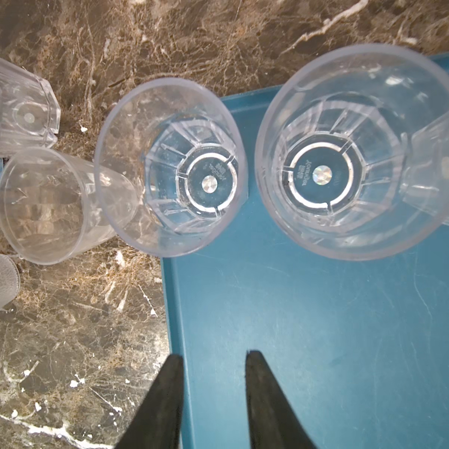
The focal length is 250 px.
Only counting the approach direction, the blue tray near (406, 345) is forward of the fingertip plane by 7.1 centimetres.
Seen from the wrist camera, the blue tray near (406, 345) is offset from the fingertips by 14.5 centimetres right.
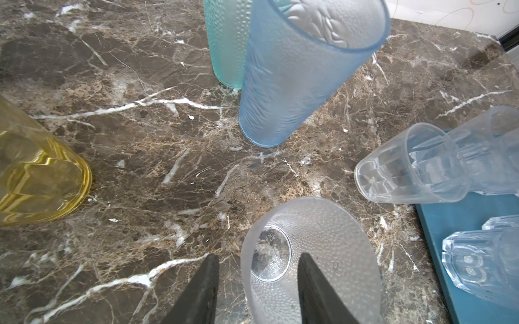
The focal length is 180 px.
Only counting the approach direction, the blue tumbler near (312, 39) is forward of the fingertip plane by 4.1 centimetres.
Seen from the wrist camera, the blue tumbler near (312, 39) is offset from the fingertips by 2.7 centimetres right.
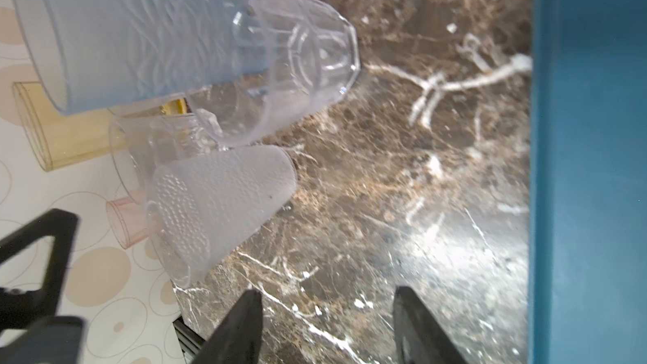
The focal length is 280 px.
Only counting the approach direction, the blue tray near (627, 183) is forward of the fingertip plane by 4.0 centimetres.
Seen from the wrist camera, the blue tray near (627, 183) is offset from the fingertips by 13.2 centimetres right.
